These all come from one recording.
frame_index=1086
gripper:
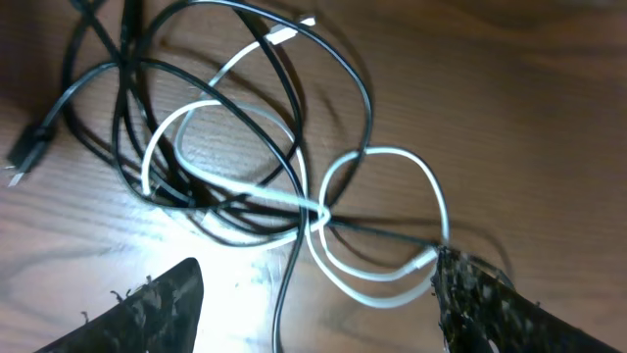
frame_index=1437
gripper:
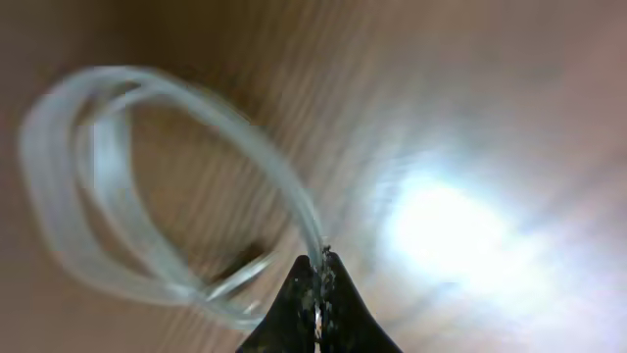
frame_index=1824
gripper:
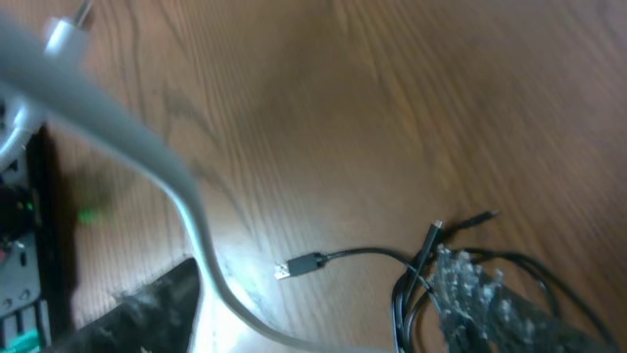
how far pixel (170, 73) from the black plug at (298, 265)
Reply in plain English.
In the real scene, pixel (170, 73) and the black plug at (298, 265) are separated by 280mm, point to point.
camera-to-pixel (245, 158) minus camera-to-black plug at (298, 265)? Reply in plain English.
The distance from the camera to pixel (245, 158) exceeds that to the black plug at (298, 265) by 48mm.
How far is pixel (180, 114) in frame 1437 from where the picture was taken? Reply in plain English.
Measured from the camera, pixel (180, 114) in frame 1437 is 124mm away.
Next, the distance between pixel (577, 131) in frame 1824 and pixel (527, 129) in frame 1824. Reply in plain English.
The distance from pixel (577, 131) in frame 1824 to pixel (527, 129) in frame 1824 is 41mm.
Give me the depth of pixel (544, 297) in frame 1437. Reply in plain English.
By my estimate, pixel (544, 297) in frame 1437 is 163mm from the camera.
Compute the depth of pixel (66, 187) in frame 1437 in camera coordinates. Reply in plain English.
From where the picture was taken, pixel (66, 187) in frame 1437 is about 138mm away.
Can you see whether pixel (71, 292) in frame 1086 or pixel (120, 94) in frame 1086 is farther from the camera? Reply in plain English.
Between pixel (120, 94) in frame 1086 and pixel (71, 292) in frame 1086, the one that lies farther from the camera is pixel (71, 292) in frame 1086.
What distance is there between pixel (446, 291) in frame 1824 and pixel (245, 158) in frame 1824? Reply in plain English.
Taking depth into account, pixel (446, 291) in frame 1824 and pixel (245, 158) in frame 1824 are 271mm apart.
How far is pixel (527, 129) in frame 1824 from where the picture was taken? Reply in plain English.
From the lens, pixel (527, 129) in frame 1824 is about 291mm away.
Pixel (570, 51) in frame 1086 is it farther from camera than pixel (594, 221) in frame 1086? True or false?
False
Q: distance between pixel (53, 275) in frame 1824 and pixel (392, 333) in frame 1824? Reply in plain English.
As the crow flies, pixel (53, 275) in frame 1824 to pixel (392, 333) in frame 1824 is 337mm.
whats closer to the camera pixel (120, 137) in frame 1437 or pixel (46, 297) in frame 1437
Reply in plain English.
When pixel (120, 137) in frame 1437 and pixel (46, 297) in frame 1437 are compared by distance to the camera, the closer is pixel (120, 137) in frame 1437.
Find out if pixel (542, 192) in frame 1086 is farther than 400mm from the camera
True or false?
False
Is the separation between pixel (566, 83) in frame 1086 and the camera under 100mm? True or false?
False
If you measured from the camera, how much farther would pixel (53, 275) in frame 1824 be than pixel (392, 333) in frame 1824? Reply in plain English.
Pixel (53, 275) in frame 1824 sits deeper in the scene than pixel (392, 333) in frame 1824, by 59mm.
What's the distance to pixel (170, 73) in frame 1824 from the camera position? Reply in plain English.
Along the camera's viewing axis, pixel (170, 73) in frame 1824 is 388mm out.
